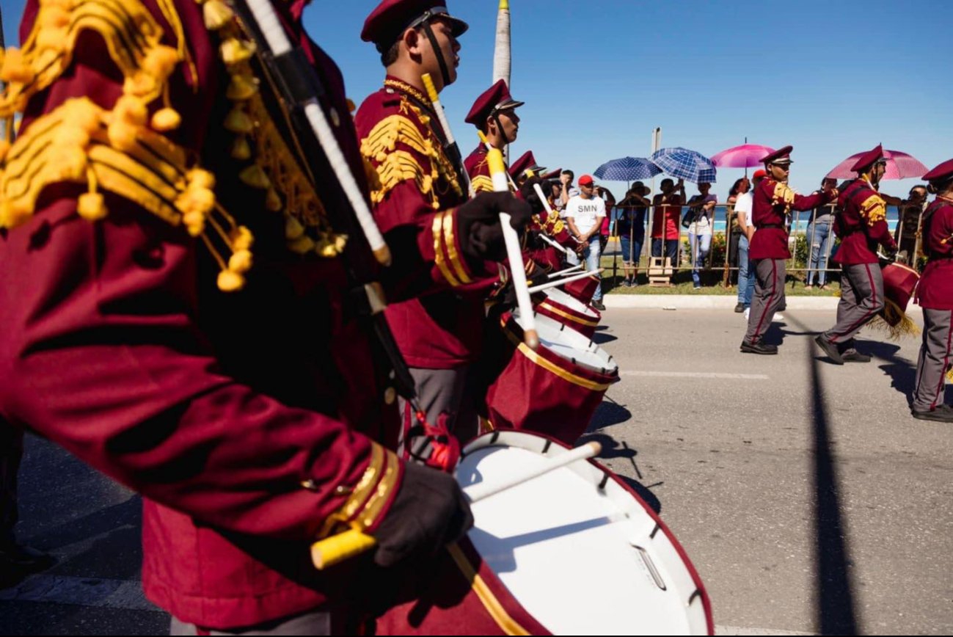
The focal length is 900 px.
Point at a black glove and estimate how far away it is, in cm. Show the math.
Location: (422, 517)
Edge pixels: (378, 564), (455, 481)
Span in pixels = sqrt((455 - 378)^2 + (564 - 481)^2) = 113 px
Actual span: about 14.2 cm
Distance from the camera = focal length * actual span / span in pixels = 900 * 14.2 / 113 = 113.1 cm
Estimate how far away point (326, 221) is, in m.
1.256
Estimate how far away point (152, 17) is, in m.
1.034
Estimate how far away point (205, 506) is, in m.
1.041
